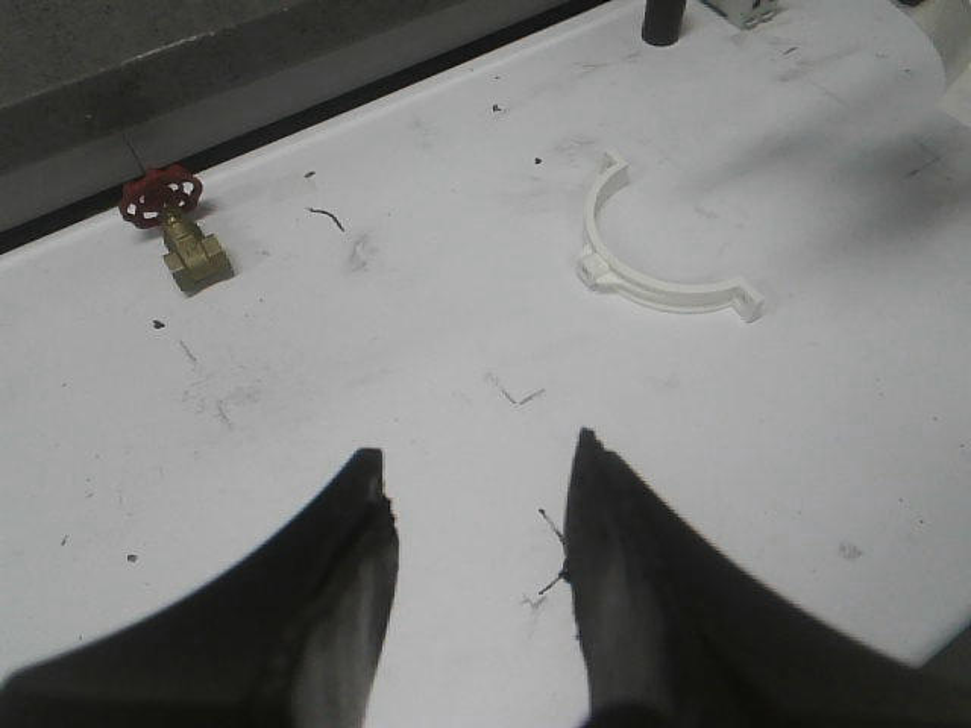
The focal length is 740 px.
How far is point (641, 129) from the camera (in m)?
0.54
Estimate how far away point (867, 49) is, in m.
0.58
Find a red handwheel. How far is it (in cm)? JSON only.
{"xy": [163, 188], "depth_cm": 46.4}
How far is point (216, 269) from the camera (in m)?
0.46
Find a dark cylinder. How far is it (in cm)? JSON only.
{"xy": [665, 31], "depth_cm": 58.2}
